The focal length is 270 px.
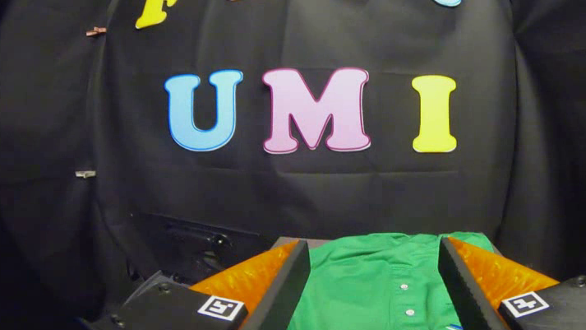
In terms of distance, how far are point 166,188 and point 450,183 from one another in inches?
41.25

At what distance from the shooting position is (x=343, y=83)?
832 mm

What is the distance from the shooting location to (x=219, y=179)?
941 mm

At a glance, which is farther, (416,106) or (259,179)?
(259,179)

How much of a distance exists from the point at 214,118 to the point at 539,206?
1158mm

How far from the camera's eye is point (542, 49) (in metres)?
0.553

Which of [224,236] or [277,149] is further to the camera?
[277,149]

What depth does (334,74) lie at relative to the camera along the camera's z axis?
83.2 cm

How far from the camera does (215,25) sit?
0.866m

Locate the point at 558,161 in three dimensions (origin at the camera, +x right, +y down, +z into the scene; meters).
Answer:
(0.816, 0.026, 0.543)

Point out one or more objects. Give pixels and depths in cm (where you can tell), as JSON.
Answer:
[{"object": "black cloth wall", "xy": [336, 192], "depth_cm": 88.9}, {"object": "green shirt", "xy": [369, 308]}]

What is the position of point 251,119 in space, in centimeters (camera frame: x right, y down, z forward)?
(-14.3, -16.7, 89.3)

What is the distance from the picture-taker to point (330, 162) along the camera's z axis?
878mm

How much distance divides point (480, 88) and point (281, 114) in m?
0.709

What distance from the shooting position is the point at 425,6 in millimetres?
737

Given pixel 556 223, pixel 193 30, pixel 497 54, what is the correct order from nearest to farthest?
pixel 556 223, pixel 497 54, pixel 193 30

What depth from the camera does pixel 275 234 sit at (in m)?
0.944

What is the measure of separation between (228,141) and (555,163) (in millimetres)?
1103
